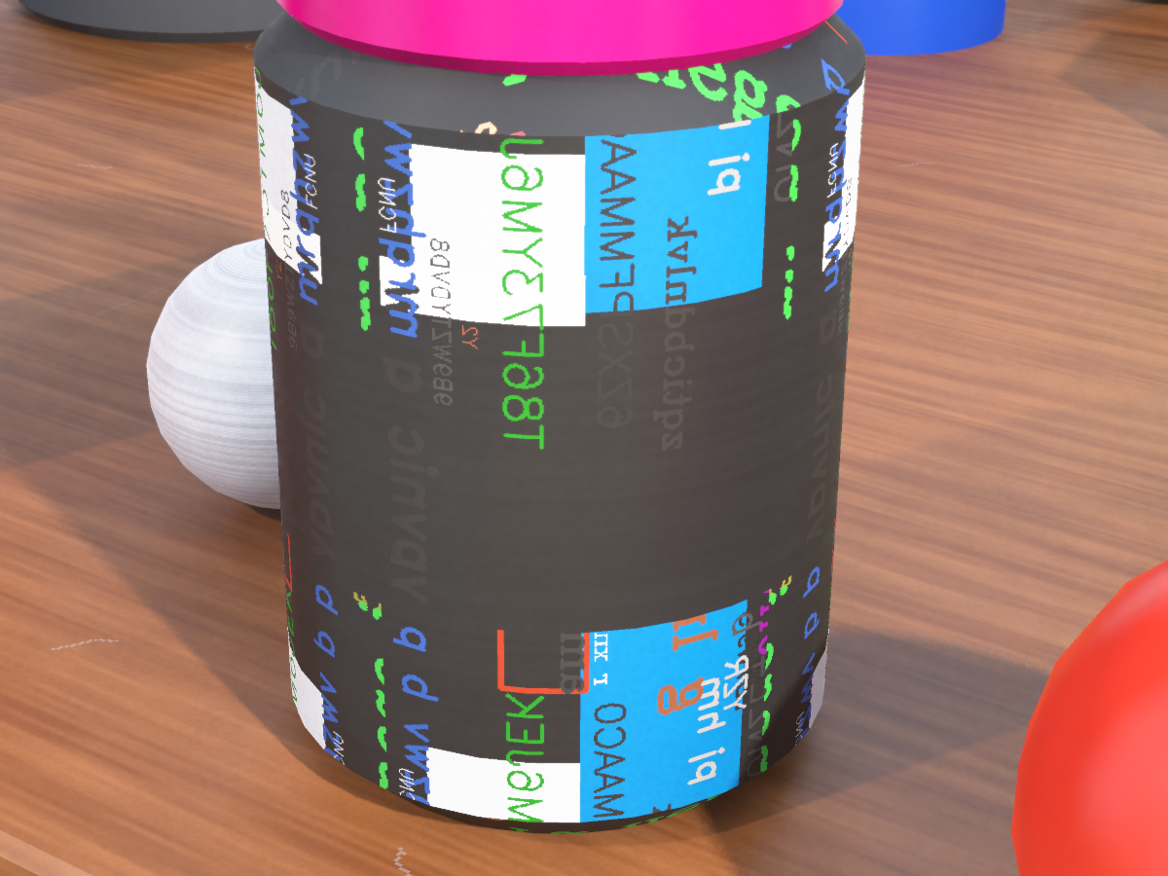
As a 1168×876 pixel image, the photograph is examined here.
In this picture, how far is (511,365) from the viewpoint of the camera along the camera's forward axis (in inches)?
9.24

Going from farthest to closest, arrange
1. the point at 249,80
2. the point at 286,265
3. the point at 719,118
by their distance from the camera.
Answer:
the point at 249,80
the point at 286,265
the point at 719,118

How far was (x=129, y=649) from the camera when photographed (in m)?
0.307

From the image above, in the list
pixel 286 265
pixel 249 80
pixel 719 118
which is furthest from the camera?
pixel 249 80

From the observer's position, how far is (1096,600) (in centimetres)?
32.2

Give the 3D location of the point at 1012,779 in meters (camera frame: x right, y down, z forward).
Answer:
(0.055, 0.044, 0.280)

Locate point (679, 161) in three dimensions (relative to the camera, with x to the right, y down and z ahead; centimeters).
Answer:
(1.0, -2.9, 22.7)

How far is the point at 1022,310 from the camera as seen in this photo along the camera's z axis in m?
0.425

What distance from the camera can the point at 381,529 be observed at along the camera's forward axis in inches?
9.84

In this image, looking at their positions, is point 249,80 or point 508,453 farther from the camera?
point 249,80

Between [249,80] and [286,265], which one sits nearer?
[286,265]

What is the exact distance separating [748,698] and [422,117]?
0.274ft

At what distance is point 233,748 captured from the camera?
28.5cm

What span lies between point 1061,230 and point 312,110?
0.879 ft

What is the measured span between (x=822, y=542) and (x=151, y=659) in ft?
0.326

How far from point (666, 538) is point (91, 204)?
267mm

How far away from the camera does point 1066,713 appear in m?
0.212

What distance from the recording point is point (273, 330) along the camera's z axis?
259mm

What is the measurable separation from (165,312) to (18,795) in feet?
0.286

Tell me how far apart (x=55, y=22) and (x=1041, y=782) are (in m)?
0.467

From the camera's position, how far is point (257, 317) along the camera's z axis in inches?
12.67

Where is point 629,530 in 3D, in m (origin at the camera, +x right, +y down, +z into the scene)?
(0.005, 0.010, 0.244)
